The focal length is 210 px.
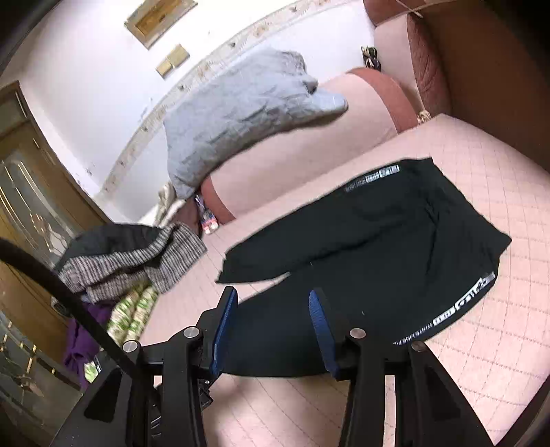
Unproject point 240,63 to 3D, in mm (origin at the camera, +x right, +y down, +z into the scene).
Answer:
(-116, -633, 571)

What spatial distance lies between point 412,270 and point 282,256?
0.793 feet

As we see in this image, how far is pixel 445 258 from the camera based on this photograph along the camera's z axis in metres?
0.196

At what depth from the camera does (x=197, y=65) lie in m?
0.644

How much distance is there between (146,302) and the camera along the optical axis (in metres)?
0.622

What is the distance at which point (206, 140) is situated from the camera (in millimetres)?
620

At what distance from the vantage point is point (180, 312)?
20.06 inches

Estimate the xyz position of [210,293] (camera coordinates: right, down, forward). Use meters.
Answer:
(-0.153, 0.138, 0.495)

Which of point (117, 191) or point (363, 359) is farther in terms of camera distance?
point (117, 191)

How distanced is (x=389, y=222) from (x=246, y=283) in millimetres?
307

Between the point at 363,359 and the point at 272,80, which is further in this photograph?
the point at 272,80

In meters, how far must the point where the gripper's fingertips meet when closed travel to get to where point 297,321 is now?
0.192

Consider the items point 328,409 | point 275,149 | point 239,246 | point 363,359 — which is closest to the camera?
point 363,359

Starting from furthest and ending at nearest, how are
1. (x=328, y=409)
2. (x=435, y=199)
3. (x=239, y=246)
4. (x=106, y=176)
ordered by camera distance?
1. (x=106, y=176)
2. (x=239, y=246)
3. (x=435, y=199)
4. (x=328, y=409)

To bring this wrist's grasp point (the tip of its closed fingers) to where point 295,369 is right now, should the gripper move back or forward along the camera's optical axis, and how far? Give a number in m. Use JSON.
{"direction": "forward", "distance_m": 0.111}

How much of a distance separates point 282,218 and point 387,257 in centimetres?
28.4

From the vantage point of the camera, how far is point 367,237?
1.019ft

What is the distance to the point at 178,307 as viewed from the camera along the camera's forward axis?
20.97 inches

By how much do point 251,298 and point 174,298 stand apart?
33.8cm

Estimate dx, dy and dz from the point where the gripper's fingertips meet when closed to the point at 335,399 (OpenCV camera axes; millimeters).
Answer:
(72, 150, 53)

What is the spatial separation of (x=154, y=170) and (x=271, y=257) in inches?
37.06

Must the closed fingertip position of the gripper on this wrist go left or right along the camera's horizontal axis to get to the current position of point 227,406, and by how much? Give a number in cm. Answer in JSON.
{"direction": "left", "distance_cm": 6.8}

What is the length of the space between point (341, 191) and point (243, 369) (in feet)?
1.298

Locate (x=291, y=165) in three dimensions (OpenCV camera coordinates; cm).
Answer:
(5.9, -21.8, 61.8)

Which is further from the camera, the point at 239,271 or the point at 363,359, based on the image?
the point at 239,271

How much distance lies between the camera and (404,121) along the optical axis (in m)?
0.471

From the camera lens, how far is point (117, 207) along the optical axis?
1.185 metres
